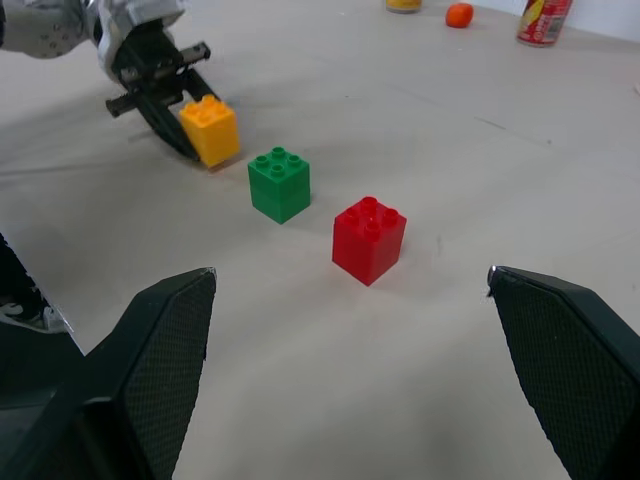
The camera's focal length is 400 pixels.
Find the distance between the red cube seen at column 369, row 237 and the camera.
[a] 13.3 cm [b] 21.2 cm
[b]
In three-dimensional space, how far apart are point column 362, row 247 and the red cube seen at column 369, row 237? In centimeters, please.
0.8 cm
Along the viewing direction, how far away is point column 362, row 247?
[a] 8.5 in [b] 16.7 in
[a]
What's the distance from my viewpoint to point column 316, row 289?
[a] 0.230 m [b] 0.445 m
[a]
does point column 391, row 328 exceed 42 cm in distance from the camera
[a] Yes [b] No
[b]
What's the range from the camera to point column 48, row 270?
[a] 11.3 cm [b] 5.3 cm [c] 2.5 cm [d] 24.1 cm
[d]
